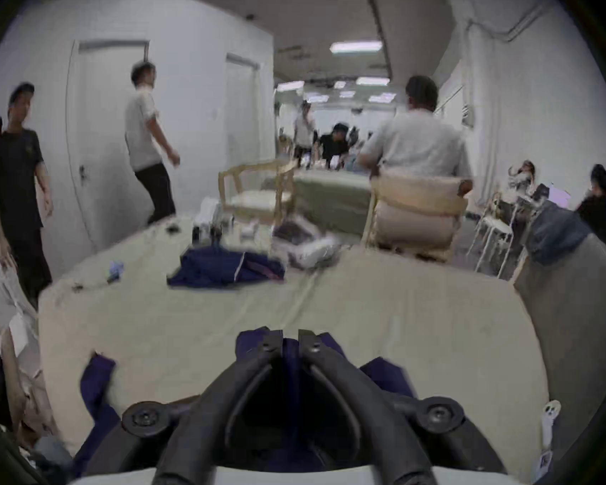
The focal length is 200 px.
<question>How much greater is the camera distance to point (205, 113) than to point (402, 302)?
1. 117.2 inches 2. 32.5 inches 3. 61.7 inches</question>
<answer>3</answer>
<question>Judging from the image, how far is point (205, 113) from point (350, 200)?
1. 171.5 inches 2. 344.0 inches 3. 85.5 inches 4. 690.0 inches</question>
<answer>3</answer>
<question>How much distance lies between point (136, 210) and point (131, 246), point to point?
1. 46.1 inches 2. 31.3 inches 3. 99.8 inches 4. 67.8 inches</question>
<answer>1</answer>
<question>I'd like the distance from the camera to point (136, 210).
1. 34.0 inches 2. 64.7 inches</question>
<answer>2</answer>
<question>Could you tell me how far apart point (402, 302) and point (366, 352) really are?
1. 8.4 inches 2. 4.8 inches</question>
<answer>1</answer>
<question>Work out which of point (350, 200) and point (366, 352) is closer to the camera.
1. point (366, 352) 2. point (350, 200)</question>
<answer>1</answer>
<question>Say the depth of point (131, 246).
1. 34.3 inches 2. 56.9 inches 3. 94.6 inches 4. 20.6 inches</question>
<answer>1</answer>
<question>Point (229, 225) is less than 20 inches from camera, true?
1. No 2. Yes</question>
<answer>1</answer>
